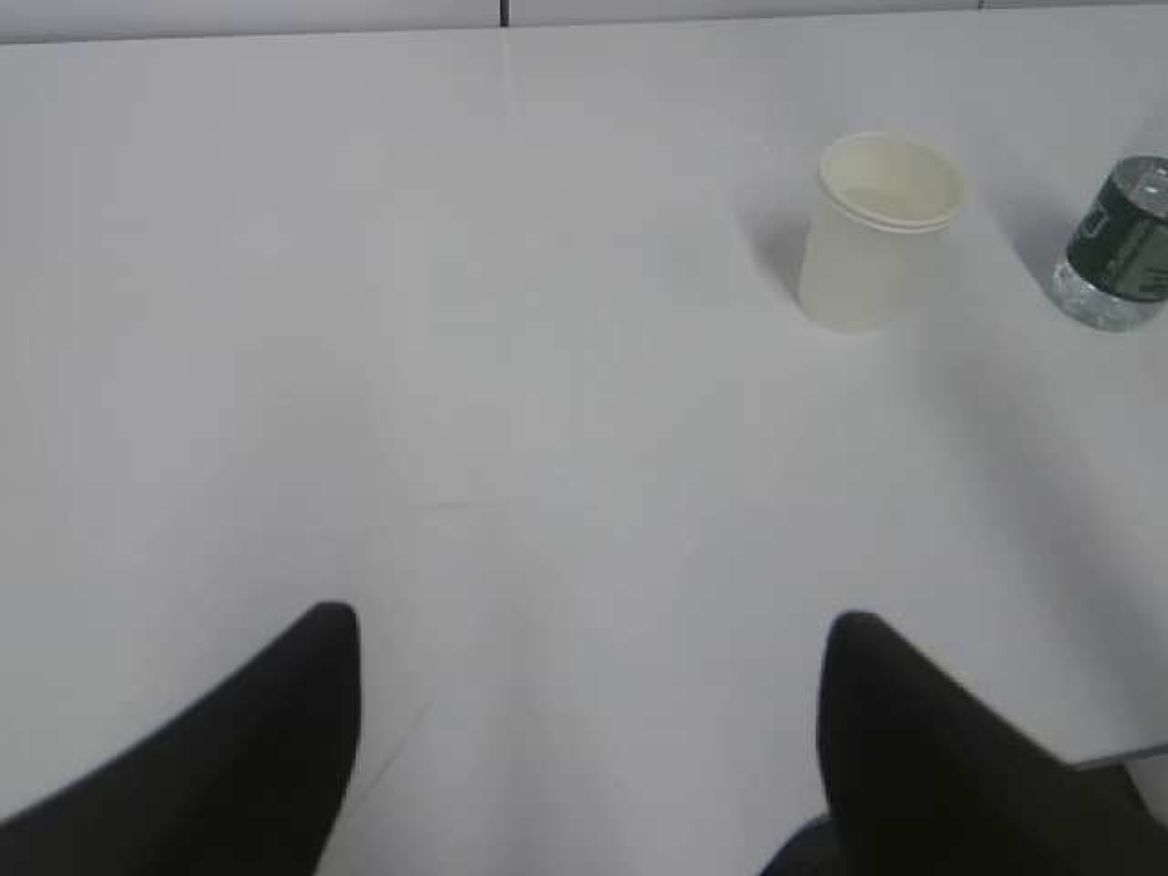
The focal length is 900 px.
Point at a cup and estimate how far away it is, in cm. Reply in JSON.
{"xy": [880, 230], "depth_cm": 42.6}
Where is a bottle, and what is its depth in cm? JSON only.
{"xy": [1115, 256], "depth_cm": 47.1}
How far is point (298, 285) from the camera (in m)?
0.482
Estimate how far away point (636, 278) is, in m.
0.504
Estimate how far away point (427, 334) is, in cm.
46.5
